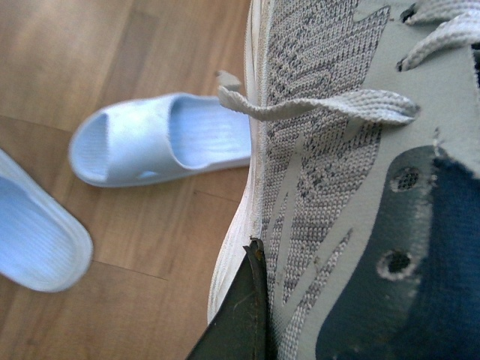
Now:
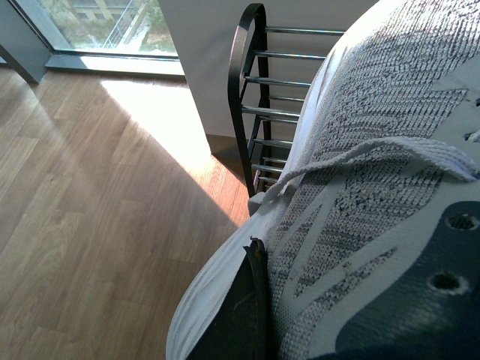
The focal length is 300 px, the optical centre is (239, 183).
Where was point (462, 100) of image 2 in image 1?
moved
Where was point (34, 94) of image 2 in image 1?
out of view
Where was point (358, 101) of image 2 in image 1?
moved
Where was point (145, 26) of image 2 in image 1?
out of view
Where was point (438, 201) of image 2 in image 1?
moved
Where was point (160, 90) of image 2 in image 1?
out of view
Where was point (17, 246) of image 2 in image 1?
out of view
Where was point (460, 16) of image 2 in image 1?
out of view
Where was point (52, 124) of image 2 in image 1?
out of view
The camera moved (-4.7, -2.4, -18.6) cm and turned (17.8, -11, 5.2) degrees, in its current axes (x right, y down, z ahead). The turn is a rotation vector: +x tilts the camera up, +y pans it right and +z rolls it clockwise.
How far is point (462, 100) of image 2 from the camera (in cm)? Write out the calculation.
Match in image 1: it moved, so can't triangulate
Depth ≈ 8.1 cm
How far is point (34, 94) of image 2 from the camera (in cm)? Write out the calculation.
Match in image 1: out of view, so can't triangulate
Depth ≈ 115.5 cm
